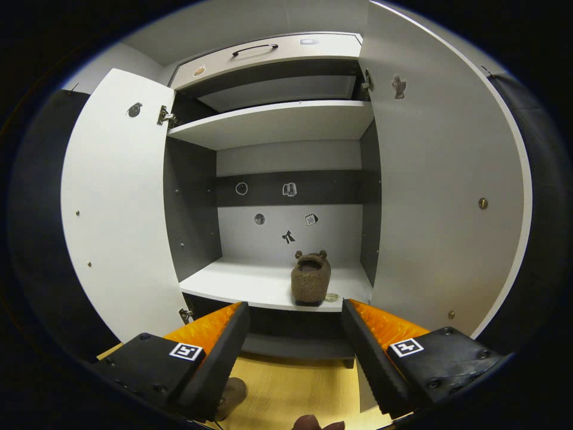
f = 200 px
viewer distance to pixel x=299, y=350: 0.379 meters
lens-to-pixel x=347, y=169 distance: 0.574 meters
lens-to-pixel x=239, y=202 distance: 0.656 meters
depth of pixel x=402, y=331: 0.074 meters
